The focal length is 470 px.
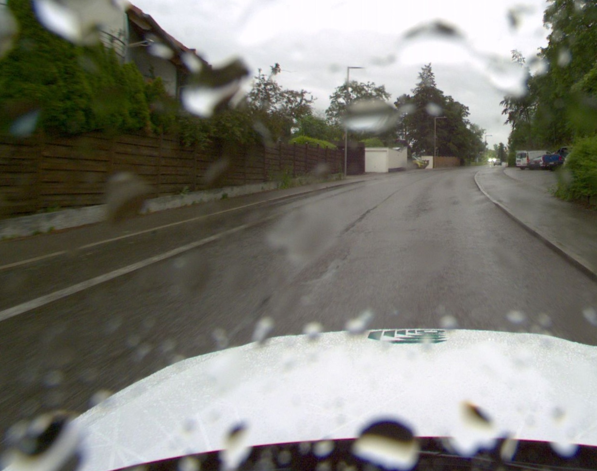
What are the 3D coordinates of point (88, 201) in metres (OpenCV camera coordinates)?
(-4.28, -0.81, 11.19)

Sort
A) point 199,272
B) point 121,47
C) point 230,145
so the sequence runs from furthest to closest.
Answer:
1. point 230,145
2. point 121,47
3. point 199,272

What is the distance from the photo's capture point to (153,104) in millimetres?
13186

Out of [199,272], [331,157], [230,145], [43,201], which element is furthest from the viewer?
[331,157]

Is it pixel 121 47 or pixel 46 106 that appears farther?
pixel 121 47

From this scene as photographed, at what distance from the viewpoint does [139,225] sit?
11111 millimetres

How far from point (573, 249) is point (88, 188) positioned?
31.7ft

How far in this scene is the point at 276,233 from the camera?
33.1 feet

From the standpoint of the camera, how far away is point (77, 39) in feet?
33.9

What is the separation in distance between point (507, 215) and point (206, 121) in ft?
30.7

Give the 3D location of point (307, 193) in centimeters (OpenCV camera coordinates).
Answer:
(53, -184, 2075)

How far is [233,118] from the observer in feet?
51.1

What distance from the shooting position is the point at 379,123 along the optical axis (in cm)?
7165

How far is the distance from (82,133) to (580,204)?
12.3 meters

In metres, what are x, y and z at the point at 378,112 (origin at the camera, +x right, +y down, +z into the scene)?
(12.69, -19.10, 71.85)

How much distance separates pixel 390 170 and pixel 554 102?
24.1m

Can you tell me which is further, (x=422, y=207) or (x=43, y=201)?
(x=422, y=207)

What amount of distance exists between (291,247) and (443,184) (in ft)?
61.3

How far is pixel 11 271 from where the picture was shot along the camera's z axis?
7378 millimetres

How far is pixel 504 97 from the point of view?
61588 millimetres

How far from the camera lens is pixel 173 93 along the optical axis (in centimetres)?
1678

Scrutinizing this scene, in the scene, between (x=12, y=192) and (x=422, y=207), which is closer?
(x=12, y=192)

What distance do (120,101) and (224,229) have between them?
147 inches
